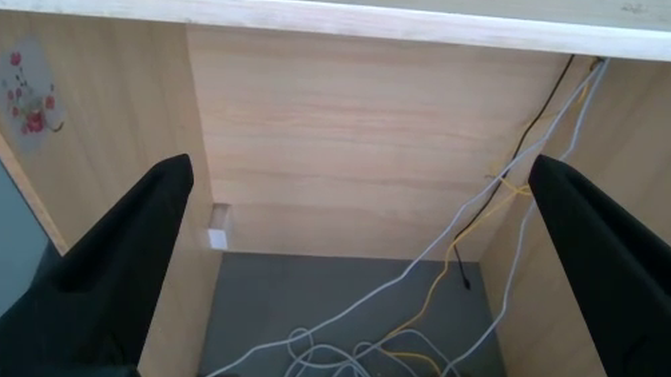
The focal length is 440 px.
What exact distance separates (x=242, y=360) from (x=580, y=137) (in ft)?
2.826

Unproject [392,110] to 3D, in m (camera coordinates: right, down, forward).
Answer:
(0.115, -0.152, 0.905)

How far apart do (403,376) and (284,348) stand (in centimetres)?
28.7

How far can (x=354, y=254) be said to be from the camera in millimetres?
1250

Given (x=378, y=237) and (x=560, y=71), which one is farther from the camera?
(x=378, y=237)

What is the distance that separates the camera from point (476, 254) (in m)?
1.235

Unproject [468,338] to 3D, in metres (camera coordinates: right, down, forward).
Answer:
(0.333, 0.377, 1.132)

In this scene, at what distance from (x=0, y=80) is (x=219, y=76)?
19.98 inches

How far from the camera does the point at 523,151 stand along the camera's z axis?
0.973 meters

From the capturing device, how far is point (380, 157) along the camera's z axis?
993 millimetres

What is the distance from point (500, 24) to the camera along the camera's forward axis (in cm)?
26.2

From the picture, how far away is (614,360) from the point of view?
3.80 inches

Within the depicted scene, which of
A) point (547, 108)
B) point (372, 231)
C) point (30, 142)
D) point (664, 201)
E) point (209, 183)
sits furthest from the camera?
point (372, 231)

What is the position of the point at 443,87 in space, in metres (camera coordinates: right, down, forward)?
(0.207, -0.190, 0.867)

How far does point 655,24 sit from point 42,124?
1.543ft

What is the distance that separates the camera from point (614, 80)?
0.775 metres

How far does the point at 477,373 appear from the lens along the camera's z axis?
108.5cm

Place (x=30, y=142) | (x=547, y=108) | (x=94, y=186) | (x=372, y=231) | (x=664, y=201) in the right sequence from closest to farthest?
(x=30, y=142), (x=94, y=186), (x=664, y=201), (x=547, y=108), (x=372, y=231)

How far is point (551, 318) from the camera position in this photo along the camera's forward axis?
924 mm

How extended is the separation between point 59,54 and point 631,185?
2.632 feet

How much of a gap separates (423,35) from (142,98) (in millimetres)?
460

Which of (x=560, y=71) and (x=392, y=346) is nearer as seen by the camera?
(x=560, y=71)
